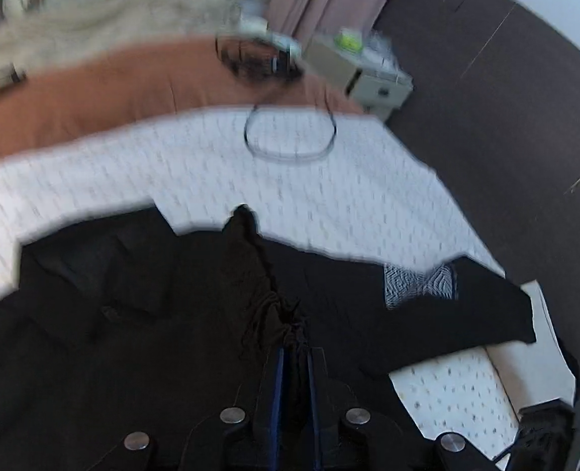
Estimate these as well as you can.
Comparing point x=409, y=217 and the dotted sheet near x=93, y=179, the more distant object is point x=409, y=217.
